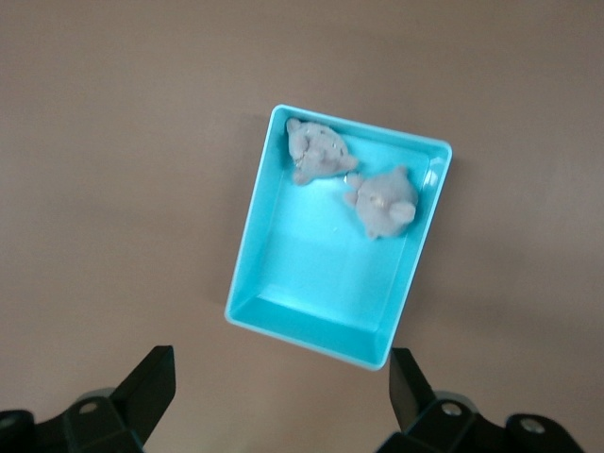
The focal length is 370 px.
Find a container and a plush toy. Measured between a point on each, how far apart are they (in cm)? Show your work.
Container: pixel (324, 288), depth ≈ 61.8 cm
Plush toy: pixel (319, 155), depth ≈ 51.1 cm
Offset in the image plane ≈ 20.3 cm
Depth offset = 61.8 - 51.1 = 10.7 cm
Straight-line distance = √(offset in the image plane² + depth offset²) = √(20.3² + 10.7²) = 22.9 cm
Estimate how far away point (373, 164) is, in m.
0.578
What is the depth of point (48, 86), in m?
0.653
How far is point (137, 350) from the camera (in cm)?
69.9
